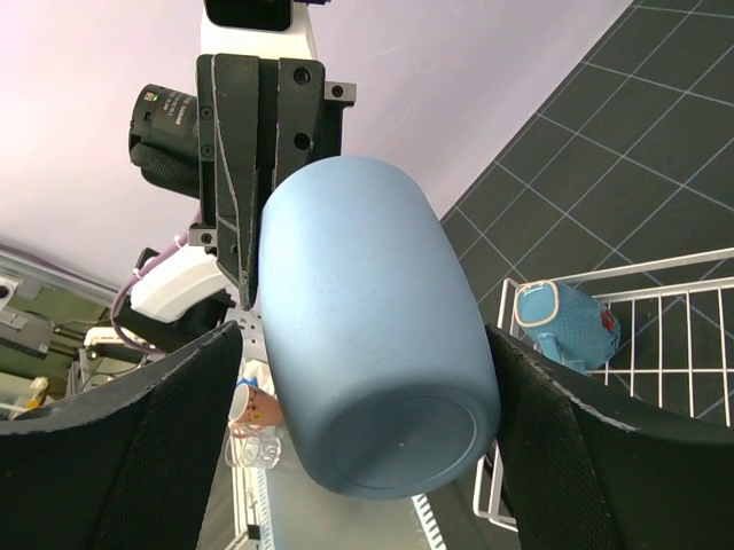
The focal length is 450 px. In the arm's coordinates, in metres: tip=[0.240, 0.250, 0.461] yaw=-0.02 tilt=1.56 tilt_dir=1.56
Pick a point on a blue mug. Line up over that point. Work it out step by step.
Blue mug: at (575, 329)
Spot straight below the gripper: right of the image
Offset right in the image ~ -0.039 m
Offset up in the image ~ 0.161 m
Image right, in the arm's axes = (cos(yaw), sin(yaw)) = (cos(-0.02), sin(-0.02)) = (1.000, -0.020)
Image up, in the arm's axes = (-sin(yaw), cos(yaw)) = (0.020, 1.000)
Move = offset right * image right + offset up * image up = -0.039 * (1.000, -0.020) + 0.161 * (0.020, 1.000) = (-0.036, 0.162) m
Target = tip + move = (0.240, 0.250) + (-0.036, 0.162) = (0.204, 0.412) m
Length of the move = sqrt((-0.036)**2 + 0.162**2) = 0.166 m
Lined up before the move (within 0.02 m)? 0.166 >= 0.02, so no
